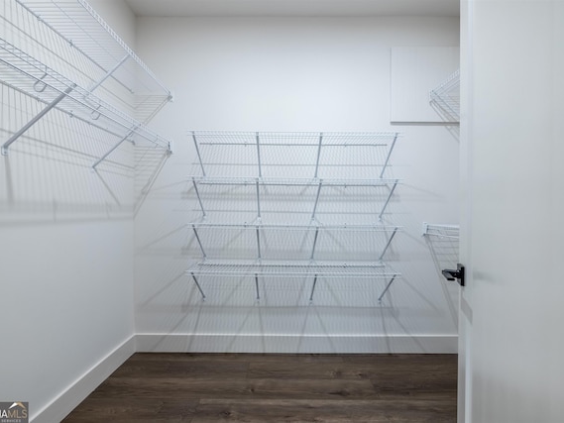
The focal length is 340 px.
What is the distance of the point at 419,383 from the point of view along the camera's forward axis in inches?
82.5

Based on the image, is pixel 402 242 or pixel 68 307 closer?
pixel 68 307

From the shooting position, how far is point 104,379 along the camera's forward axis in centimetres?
211

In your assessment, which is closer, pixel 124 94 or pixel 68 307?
pixel 68 307

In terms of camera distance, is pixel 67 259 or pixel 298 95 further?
pixel 298 95

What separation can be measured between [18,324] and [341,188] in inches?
79.8

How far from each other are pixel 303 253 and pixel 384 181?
0.78m

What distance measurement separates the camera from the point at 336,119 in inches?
99.5

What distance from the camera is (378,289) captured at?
2.55m

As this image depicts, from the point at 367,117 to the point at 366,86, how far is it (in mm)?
231

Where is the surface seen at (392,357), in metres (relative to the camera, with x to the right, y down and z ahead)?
(0.81, 1.07, 2.47)

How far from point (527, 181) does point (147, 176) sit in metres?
2.37

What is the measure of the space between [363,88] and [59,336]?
2.47 metres

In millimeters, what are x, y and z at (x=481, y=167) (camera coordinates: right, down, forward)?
(621, -136, 1044)

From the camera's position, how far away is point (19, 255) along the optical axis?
4.67 feet

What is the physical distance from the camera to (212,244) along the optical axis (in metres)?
2.54

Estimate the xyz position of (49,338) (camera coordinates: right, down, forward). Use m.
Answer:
(-1.11, 0.61, 1.61)

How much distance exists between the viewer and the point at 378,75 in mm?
2528

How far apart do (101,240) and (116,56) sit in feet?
3.80

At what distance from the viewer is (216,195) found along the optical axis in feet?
8.31

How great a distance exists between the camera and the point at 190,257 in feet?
8.37
